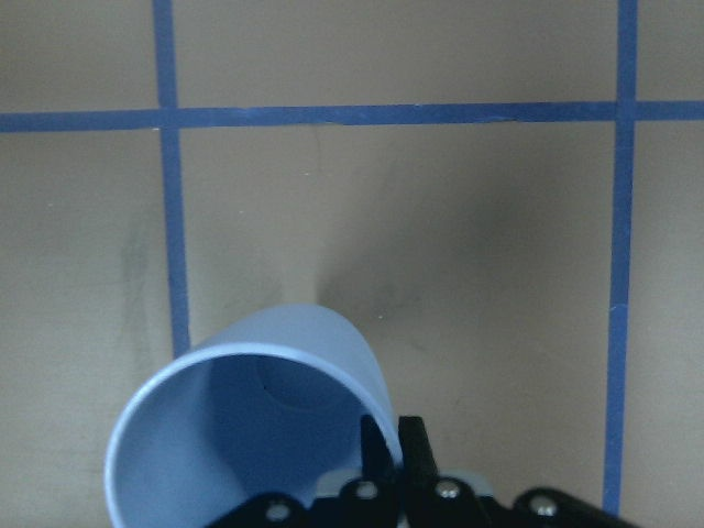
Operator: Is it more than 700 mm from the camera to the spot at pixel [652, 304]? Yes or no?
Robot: No
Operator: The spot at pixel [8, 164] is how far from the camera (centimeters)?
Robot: 26.7 cm
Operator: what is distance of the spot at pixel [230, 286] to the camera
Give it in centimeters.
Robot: 27.4 cm
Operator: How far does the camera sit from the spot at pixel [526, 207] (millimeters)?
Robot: 265 mm
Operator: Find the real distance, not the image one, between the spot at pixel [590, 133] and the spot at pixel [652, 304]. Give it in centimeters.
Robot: 9.6 cm
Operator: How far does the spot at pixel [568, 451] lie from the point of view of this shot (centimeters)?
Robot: 28.2 cm
